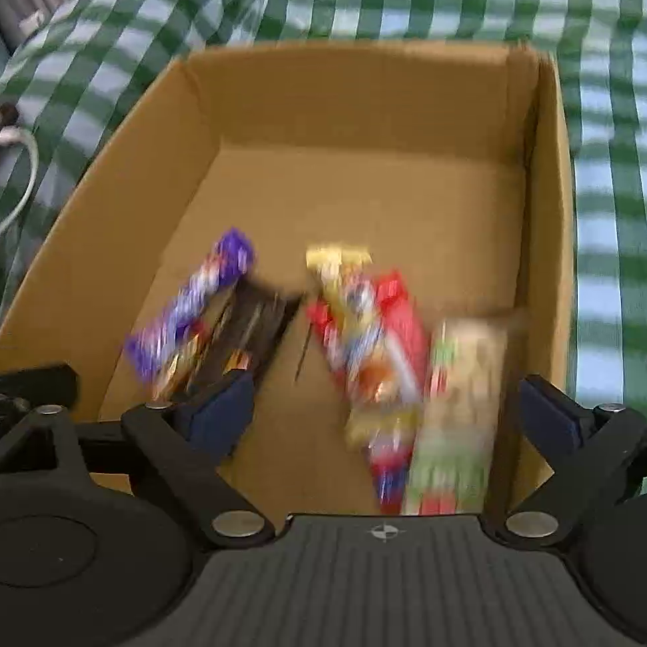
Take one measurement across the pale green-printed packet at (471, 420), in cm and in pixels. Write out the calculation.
Actual size ≈ 3.6 cm
Endpoints: (422, 411), (498, 425)
Apparent size = sqrt((498 - 422)^2 + (425 - 411)^2) = 77 px
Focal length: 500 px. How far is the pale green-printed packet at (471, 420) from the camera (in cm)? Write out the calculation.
Depth = focal length * actual size / apparent size = 500 * 3.6 / 77 = 23.4 cm
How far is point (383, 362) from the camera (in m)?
0.247
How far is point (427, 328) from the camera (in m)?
0.292
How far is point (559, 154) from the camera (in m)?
0.228
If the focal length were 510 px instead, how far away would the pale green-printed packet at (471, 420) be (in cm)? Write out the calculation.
Depth = focal length * actual size / apparent size = 510 * 3.6 / 77 = 23.8 cm
